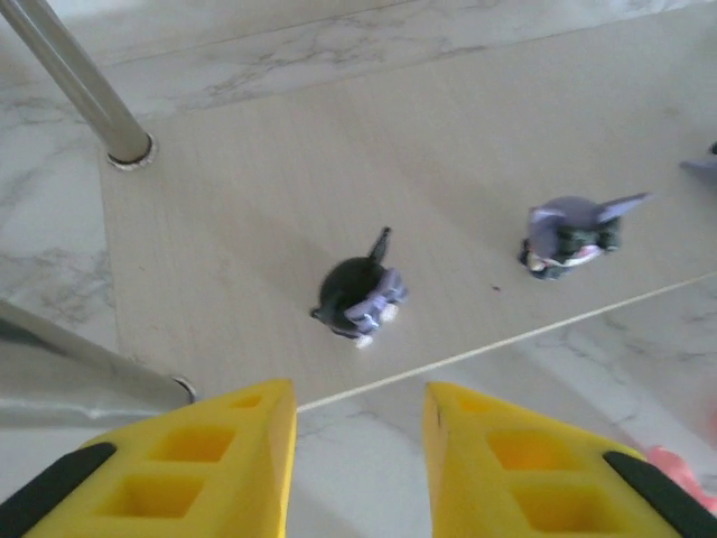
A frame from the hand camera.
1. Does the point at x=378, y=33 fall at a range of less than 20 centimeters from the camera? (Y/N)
N
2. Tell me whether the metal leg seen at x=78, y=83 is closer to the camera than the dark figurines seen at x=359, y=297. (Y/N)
N
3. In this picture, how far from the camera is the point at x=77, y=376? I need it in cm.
14.0 centimeters
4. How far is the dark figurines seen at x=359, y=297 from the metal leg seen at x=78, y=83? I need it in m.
0.178 meters
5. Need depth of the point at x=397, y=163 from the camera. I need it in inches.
10.8 inches
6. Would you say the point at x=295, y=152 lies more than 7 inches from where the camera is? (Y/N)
Y
